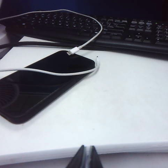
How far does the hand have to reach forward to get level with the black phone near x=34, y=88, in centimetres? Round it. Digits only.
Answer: 12
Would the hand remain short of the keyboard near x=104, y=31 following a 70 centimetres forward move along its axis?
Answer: no
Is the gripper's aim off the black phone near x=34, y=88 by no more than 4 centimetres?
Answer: no
